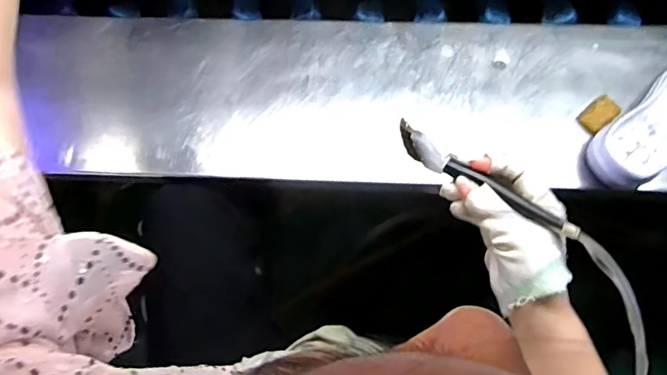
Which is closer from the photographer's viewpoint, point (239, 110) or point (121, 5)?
point (239, 110)

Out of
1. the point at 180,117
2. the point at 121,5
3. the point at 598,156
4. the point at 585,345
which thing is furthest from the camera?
the point at 121,5

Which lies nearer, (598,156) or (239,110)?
(598,156)

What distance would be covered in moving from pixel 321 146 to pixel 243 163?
106mm

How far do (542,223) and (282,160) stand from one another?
1.209 feet

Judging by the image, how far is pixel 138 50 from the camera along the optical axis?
27.81 inches

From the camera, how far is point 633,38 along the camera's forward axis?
0.712 metres

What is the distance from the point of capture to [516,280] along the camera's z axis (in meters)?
0.383

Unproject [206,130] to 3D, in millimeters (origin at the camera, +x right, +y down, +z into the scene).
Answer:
(-171, -77, 678)

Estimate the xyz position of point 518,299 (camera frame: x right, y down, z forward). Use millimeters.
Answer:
(141, 86, 385)

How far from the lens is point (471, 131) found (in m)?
0.668

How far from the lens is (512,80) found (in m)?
0.679

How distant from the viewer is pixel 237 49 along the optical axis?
697 millimetres

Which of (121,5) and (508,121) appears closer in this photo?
(508,121)

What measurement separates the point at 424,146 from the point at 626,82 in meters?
0.418

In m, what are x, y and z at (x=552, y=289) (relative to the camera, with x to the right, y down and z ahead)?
(0.161, 0.075, 0.371)

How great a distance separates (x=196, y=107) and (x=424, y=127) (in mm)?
308

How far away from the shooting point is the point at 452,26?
0.705 metres

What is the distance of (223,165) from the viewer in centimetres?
66.9

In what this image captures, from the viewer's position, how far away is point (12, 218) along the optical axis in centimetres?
24.0

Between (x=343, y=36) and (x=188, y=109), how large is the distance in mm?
237

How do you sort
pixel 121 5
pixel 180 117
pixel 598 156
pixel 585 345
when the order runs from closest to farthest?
pixel 585 345 < pixel 598 156 < pixel 180 117 < pixel 121 5

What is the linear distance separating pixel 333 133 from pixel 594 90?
0.344 meters
